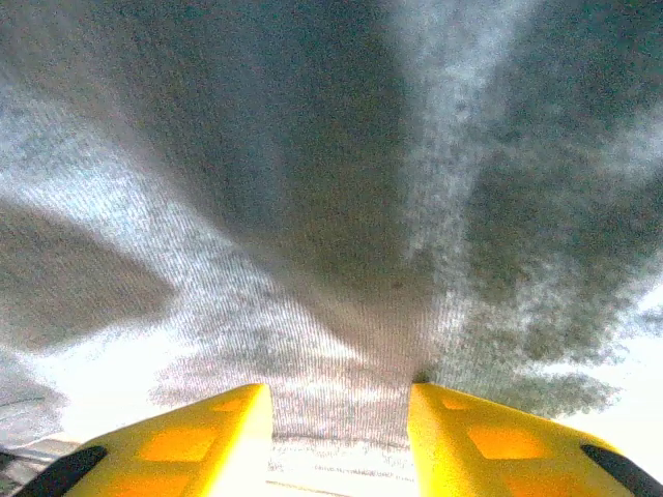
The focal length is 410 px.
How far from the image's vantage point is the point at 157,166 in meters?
0.070

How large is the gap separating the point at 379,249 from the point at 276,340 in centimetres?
4.1

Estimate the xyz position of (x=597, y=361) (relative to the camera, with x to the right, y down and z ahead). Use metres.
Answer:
(0.052, 0.021, 0.078)

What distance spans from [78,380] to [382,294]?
12.8cm

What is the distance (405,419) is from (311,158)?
8.1cm

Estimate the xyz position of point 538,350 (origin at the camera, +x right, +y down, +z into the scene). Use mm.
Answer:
(41, 19, 80)

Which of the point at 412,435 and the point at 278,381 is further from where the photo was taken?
the point at 278,381

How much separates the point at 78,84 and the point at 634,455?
14.1cm

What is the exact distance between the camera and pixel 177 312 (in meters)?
0.100

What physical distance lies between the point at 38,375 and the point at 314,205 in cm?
14.6

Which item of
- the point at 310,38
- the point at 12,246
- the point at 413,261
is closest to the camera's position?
the point at 310,38

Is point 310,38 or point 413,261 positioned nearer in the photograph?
point 310,38

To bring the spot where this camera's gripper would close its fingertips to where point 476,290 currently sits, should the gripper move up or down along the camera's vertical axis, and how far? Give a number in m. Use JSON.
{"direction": "up", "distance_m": 0.028}

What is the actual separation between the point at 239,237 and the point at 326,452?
9.6cm

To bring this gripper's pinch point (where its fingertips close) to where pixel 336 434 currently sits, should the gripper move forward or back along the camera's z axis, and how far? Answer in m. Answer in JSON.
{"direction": "forward", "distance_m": 0.034}

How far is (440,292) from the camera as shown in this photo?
0.247 feet

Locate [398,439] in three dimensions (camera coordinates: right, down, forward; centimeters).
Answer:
(1.9, 5.6, 12.0)

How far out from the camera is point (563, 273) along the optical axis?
0.066 m

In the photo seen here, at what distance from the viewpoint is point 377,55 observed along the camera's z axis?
1.96 inches

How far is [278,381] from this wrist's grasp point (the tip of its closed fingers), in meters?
0.026

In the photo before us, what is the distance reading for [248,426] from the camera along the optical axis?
0.073 m

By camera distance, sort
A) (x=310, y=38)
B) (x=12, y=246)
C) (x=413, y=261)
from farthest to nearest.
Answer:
(x=12, y=246), (x=413, y=261), (x=310, y=38)

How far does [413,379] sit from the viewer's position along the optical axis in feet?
0.317

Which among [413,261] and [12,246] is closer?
[413,261]

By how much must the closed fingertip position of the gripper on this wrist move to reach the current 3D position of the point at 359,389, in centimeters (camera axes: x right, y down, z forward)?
(0.6, 0.1, 1.3)

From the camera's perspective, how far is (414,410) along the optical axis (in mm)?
87

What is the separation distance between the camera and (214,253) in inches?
3.24
